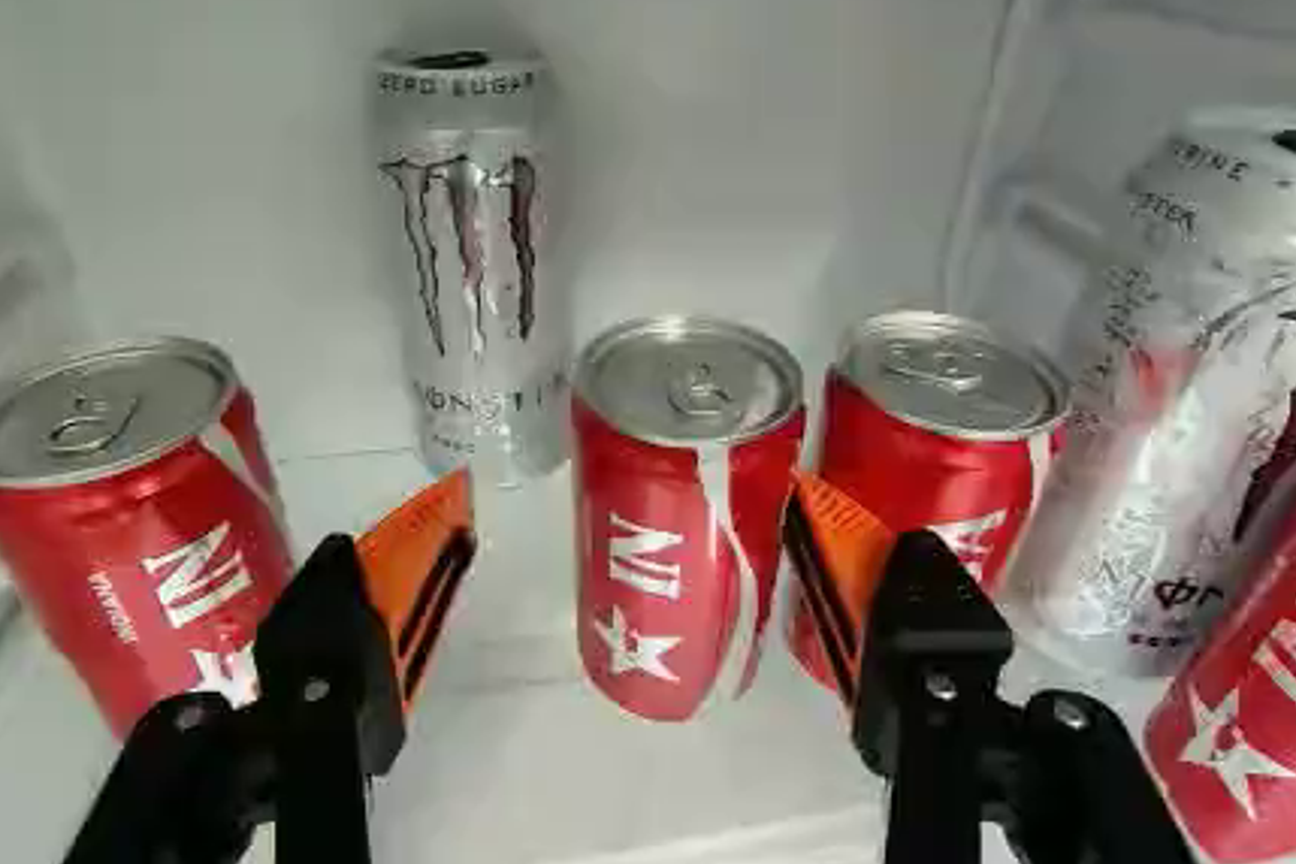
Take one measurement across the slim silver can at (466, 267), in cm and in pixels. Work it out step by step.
Physical span ~ 5.3 cm
Endpoints: (403, 272), (563, 260)
Span in pixels = sqrt((563 - 403)**2 + (272 - 260)**2) = 160 px
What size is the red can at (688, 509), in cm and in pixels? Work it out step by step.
Physical span ~ 10.8 cm
Endpoints: (688, 318), (688, 717)
Span in pixels = 717 - 318 = 399 px
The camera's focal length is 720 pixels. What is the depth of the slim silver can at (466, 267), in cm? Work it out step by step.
Distance = focal length * physical span / span in pixels = 720 * 5.3 / 160 = 23.9 cm
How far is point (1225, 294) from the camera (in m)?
0.155
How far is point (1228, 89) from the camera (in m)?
0.213
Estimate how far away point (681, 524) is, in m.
0.161
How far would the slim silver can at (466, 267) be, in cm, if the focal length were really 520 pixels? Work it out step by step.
Distance = focal length * physical span / span in pixels = 520 * 5.3 / 160 = 17.2 cm
